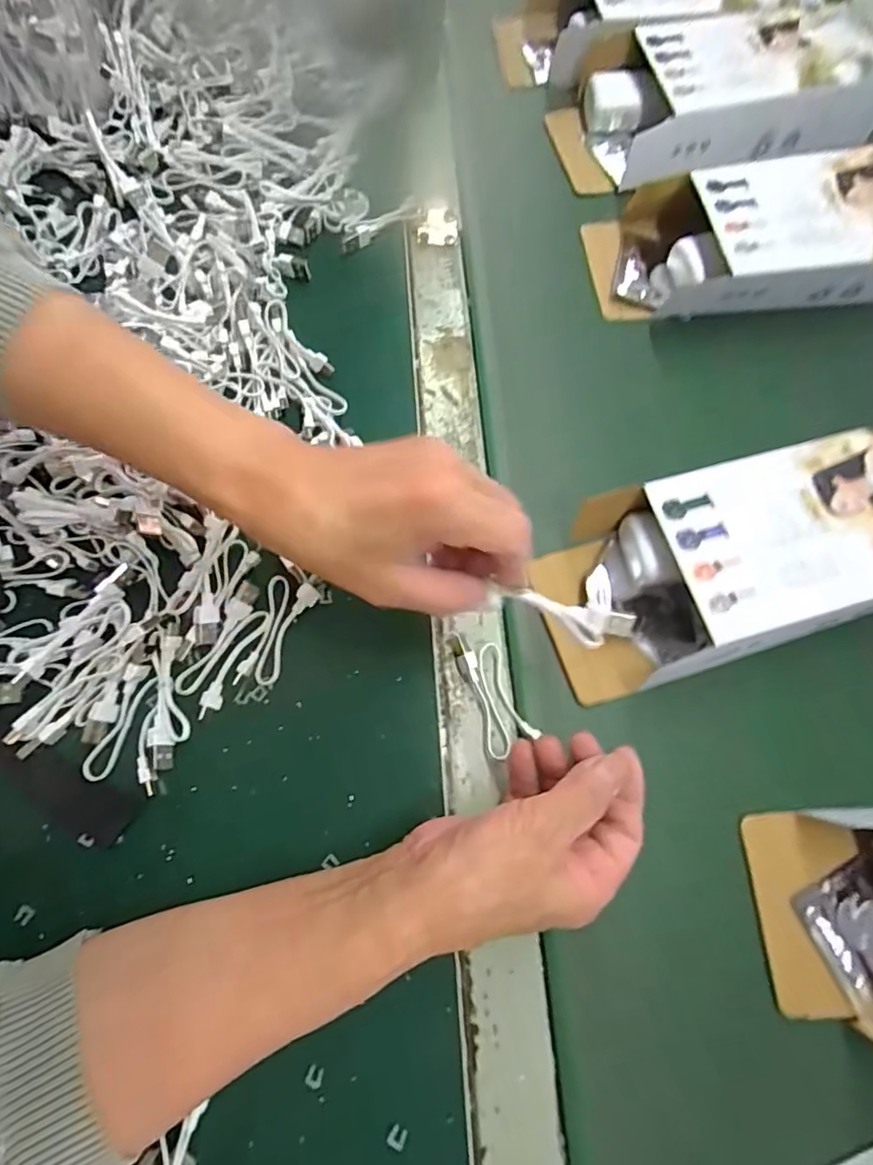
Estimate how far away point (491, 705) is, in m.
0.323
